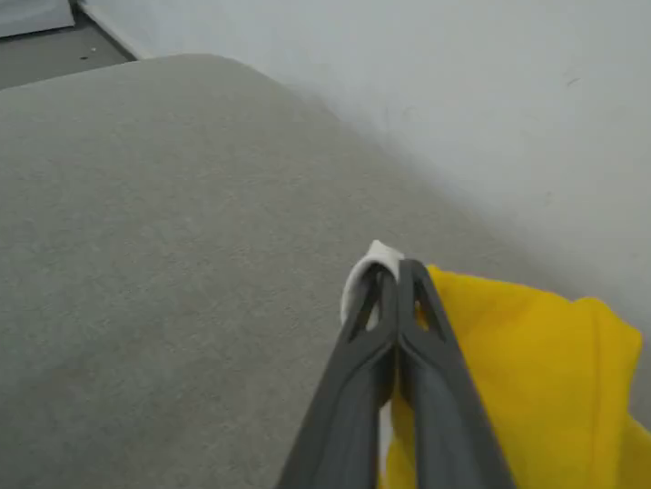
From the lens, the dark floor at (29, 53) is about 152.0cm away.
The range from the camera to the point at (518, 121) is 44.2cm.
The photo places the point at (100, 177) at a depth of 41.3cm.
In the real scene, the point at (498, 250) and the dark floor at (29, 53) are separated by 168.6cm, point to point.
The point at (594, 126) sits 38.2cm from the camera.
From the viewpoint, the point at (392, 74) is farther than the point at (202, 225) by approximately 18.4cm.
Along the camera's viewing axis, the point at (498, 250) is 39.1cm out.
The estimated distance from the point at (392, 74) to the point at (100, 177) is 34.8cm.
